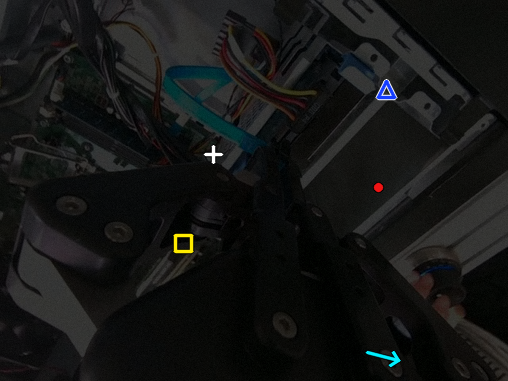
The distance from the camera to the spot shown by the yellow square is 106 millimeters.
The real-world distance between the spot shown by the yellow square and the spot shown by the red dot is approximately 156 millimeters.
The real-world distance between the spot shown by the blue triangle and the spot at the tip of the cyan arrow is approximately 121 millimeters.
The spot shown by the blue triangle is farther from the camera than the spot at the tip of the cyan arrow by 80 millimeters.
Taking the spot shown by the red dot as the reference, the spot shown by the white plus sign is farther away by 51 millimeters.
